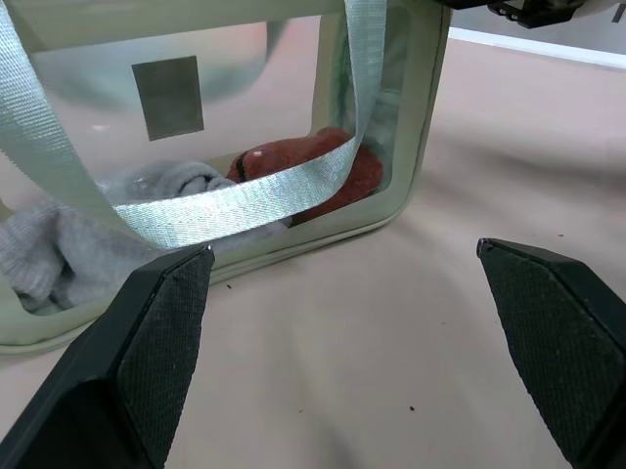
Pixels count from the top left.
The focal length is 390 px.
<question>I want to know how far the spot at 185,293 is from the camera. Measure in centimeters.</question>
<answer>About 8.3 cm</answer>
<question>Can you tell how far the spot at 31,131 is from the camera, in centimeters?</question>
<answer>About 12.2 cm</answer>
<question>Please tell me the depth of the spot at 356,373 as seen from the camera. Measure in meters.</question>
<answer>About 0.167 m</answer>
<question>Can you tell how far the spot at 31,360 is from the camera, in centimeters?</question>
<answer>About 16.7 cm</answer>
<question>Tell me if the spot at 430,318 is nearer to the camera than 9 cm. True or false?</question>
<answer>False</answer>
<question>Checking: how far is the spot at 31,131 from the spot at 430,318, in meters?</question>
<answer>About 0.179 m</answer>
